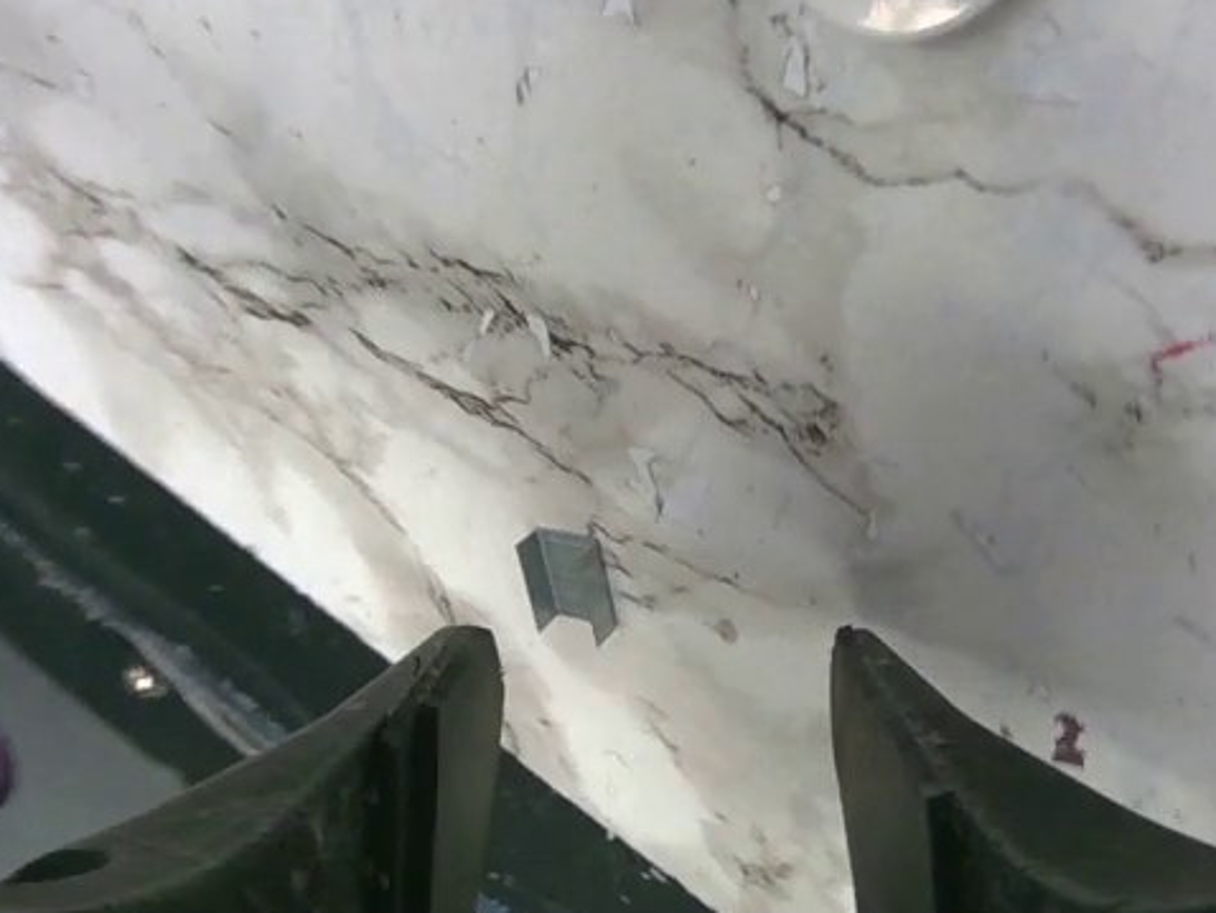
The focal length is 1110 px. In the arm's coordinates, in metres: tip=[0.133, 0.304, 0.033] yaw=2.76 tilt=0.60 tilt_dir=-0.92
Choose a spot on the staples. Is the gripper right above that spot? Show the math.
Staples: pixel (566, 581)
Where the gripper would land: (742, 565)
Gap right in the picture ≈ -0.034 m
Gap up in the picture ≈ -0.016 m
Picture right, in the arm's axes = (cos(yaw), sin(yaw)) = (cos(2.76), sin(2.76)) = (-0.928, 0.372)
Picture up, in the arm's axes = (-sin(yaw), cos(yaw)) = (-0.372, -0.928)
Move = gap right · picture right + gap up · picture up = -0.034 · (-0.928, 0.372) + (-0.016) · (-0.372, -0.928) = (0.038, 0.002) m
Target = tip + move = (0.133, 0.304) + (0.038, 0.002) = (0.171, 0.306) m
Distance to move = √(0.038² + 0.002²) = 0.038 m
Lined up (within 0.02 m)? 0.038 ≥ 0.02, so no
